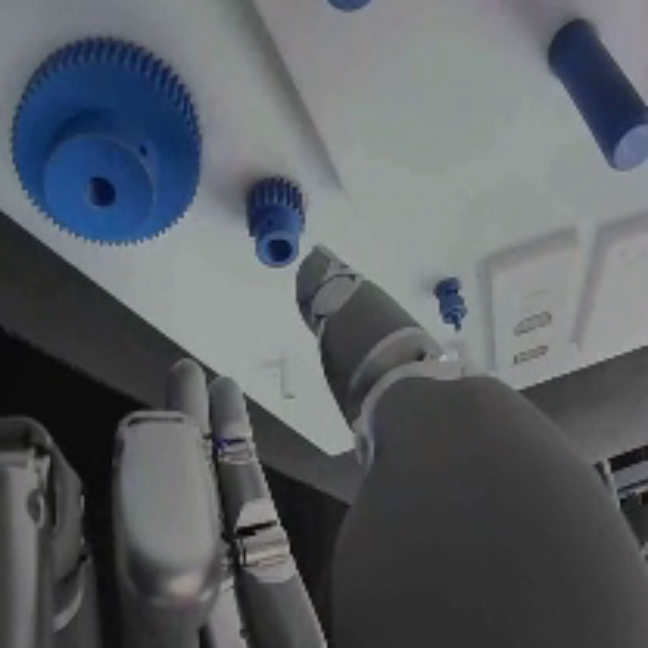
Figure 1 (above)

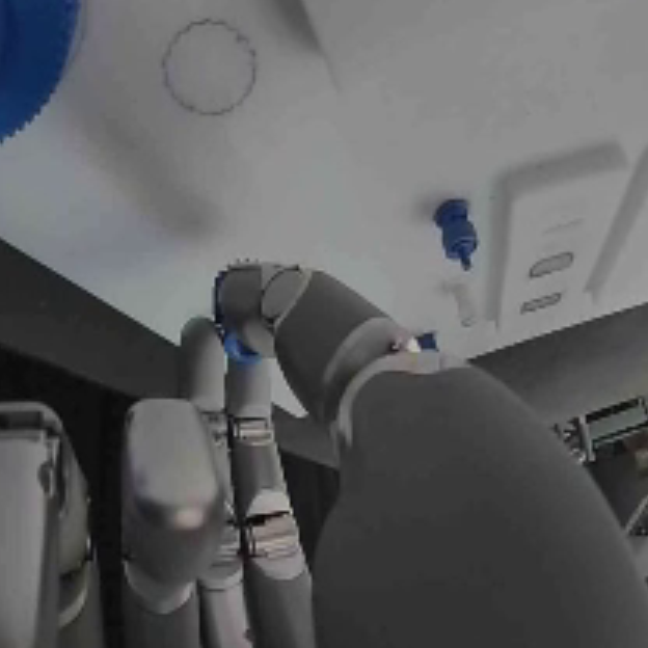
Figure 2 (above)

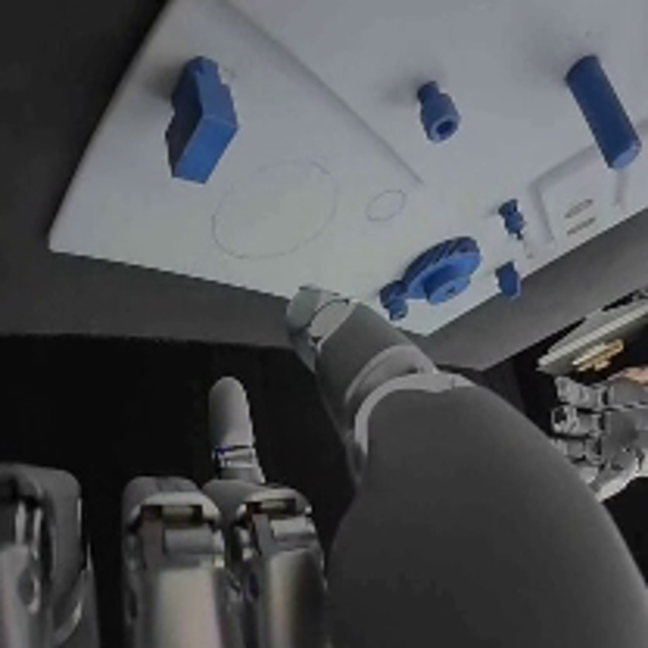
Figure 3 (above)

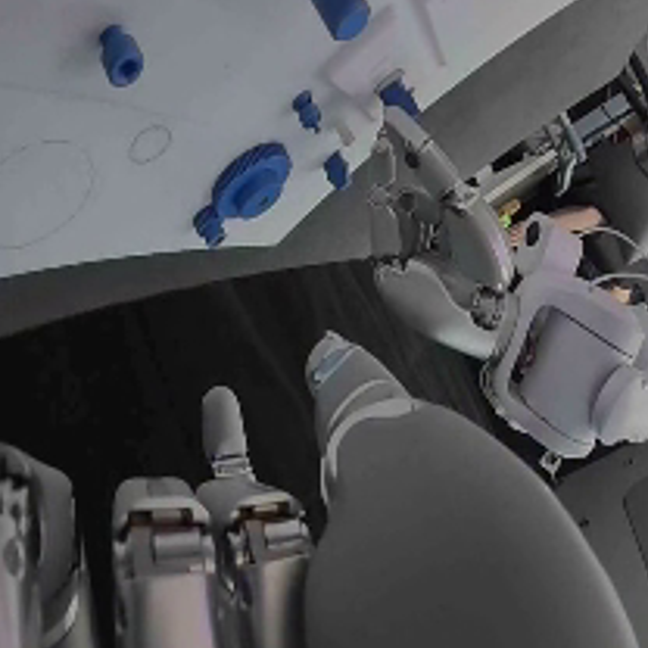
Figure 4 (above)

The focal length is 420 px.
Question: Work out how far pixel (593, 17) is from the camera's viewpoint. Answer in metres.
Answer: 0.371

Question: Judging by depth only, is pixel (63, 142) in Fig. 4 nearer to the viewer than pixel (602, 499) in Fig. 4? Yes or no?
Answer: yes

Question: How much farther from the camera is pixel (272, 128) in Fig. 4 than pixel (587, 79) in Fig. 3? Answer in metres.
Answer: 0.125

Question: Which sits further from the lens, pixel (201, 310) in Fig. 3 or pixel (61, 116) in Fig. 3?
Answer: pixel (201, 310) in Fig. 3

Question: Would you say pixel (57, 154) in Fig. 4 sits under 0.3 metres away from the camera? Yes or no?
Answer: yes

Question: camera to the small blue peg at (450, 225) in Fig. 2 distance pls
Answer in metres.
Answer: 0.155

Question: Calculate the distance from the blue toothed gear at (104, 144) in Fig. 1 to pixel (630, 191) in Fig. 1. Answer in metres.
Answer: 0.217

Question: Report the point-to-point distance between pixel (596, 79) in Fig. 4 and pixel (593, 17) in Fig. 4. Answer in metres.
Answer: 0.279

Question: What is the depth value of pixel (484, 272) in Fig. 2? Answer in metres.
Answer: 0.202

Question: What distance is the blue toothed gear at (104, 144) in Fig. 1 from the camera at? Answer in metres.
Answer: 0.108

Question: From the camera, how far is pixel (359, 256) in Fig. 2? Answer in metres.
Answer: 0.177

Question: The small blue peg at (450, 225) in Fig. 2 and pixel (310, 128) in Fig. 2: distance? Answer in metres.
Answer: 0.064

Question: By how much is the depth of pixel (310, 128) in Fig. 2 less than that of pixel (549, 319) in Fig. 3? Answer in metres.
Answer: 0.524

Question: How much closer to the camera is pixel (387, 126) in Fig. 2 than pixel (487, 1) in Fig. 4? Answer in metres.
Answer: 0.129

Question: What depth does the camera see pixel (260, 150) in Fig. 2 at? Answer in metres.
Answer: 0.124

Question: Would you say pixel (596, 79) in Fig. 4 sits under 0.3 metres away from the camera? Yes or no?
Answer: no

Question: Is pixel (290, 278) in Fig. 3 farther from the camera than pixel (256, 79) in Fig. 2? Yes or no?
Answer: yes

